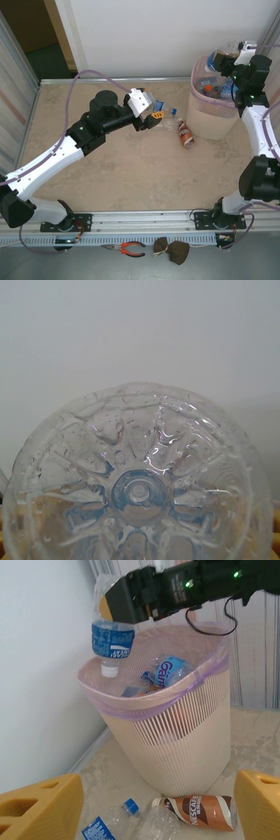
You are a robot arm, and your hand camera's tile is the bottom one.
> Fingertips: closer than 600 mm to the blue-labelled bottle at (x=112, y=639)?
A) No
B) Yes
B
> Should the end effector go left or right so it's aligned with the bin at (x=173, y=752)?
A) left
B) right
B
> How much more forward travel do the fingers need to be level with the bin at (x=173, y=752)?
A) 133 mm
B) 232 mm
B
